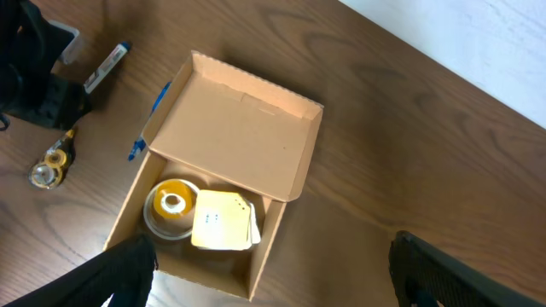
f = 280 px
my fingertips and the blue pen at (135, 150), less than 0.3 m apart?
no
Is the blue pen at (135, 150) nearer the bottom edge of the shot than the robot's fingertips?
no
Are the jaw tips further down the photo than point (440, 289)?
no
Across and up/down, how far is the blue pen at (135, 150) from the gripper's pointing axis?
left by 0.216 m; down by 0.107 m
